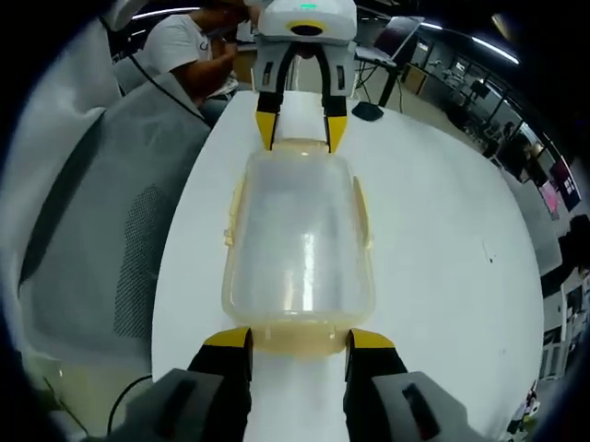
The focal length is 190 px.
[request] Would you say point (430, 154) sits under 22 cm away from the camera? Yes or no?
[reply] No
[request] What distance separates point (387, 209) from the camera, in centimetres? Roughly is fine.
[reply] 27
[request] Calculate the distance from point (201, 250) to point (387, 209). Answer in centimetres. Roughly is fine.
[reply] 27
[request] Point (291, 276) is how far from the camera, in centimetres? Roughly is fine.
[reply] 18
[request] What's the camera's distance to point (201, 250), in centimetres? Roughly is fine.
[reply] 21
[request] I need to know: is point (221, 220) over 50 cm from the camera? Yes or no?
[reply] No
